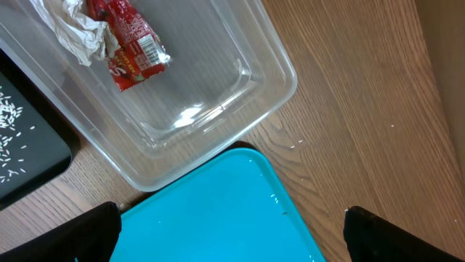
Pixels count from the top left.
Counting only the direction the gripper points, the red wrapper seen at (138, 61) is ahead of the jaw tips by 7.8in.
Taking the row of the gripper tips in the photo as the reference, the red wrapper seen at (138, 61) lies above it.
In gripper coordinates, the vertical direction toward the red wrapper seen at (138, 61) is up.
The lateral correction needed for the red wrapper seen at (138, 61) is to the left.
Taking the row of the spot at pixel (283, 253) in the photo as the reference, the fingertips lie above it.
